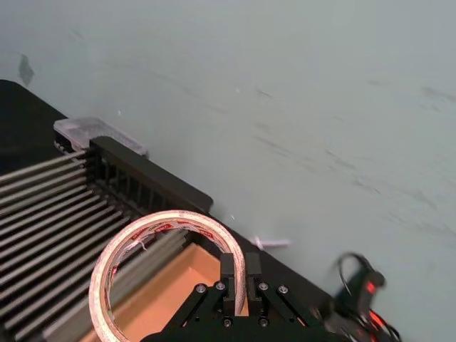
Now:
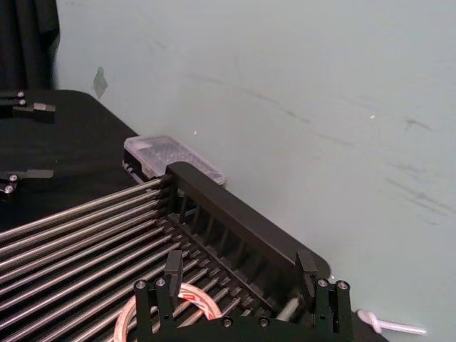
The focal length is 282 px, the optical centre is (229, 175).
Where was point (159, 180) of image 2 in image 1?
[84, 151]
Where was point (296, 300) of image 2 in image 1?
hidden
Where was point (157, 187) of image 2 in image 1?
[83, 157]
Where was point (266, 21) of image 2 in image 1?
[160, 17]
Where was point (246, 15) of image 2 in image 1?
[145, 12]
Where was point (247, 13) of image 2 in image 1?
[145, 10]
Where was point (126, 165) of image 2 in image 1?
[58, 145]
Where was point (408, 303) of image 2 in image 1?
[277, 224]
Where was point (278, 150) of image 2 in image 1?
[182, 122]
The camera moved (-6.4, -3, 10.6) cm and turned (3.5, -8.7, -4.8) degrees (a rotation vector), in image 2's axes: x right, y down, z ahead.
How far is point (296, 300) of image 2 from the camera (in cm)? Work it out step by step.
Same point in image 1: hidden, so can't triangulate
Estimated depth ≈ 23.0 cm
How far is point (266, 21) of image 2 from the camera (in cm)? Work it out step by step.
Same point in image 1: (160, 17)
Lens distortion: small
Without the rotation = (160, 17) rotated by (-3.5, 8.7, 4.8) degrees = (217, 39)
Disparity in x = 217 − 266 = -49 px
Pixels from centre = 217 − 229 = -12 px
Depth = (focal length × move right − pixels from centre × move ahead) / disparity = (282 × (-6.4) − (-12) × 10.6) / (-49) = (-1804.8 − (-127.2)) / (-49) = -1677.6 / (-49) = 34.2 cm
